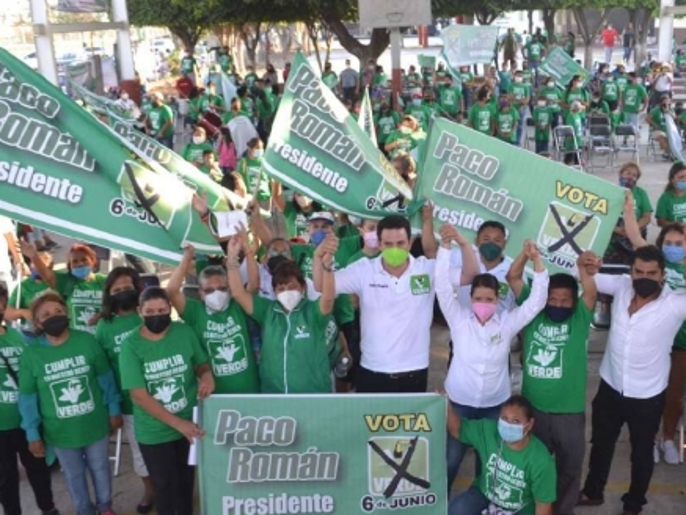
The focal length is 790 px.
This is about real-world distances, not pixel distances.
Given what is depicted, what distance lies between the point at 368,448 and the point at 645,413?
168 centimetres

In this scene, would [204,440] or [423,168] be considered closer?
[204,440]

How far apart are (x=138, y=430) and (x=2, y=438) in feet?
3.23

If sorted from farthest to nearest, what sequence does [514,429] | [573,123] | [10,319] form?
[573,123] → [10,319] → [514,429]

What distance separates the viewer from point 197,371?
15.6ft

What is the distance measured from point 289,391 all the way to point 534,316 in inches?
61.7

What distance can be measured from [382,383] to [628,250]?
339 centimetres

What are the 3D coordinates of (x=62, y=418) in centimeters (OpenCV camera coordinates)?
(-168, 96, 476)

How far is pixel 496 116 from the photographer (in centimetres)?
1480

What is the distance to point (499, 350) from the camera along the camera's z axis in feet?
15.4

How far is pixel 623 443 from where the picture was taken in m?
6.06

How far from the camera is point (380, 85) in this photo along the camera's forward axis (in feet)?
72.6

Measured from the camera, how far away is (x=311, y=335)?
4912mm

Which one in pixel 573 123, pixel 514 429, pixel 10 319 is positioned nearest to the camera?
pixel 514 429

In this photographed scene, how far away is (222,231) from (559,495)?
2.72m

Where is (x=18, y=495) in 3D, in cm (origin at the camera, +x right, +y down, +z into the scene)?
(-211, 155, 516)

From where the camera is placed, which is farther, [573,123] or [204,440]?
[573,123]

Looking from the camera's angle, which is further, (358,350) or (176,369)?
(358,350)

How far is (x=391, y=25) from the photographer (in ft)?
61.9

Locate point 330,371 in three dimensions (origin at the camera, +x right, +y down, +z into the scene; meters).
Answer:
(-0.08, 0.74, 5.10)

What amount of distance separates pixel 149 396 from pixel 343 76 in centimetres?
2077

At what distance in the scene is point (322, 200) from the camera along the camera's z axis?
6.04 m

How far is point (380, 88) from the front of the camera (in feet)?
72.0
